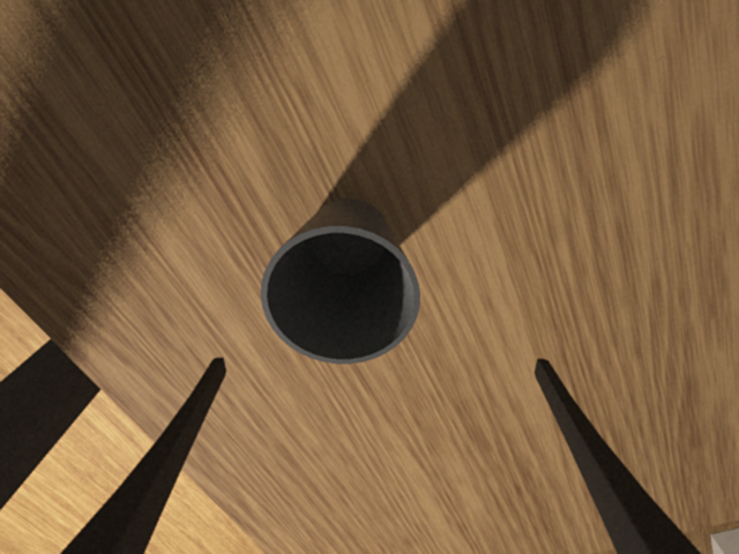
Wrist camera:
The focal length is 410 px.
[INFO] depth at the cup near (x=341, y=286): 26.0cm.
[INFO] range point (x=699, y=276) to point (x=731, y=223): 3.8cm.
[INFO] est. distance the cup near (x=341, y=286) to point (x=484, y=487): 25.3cm.
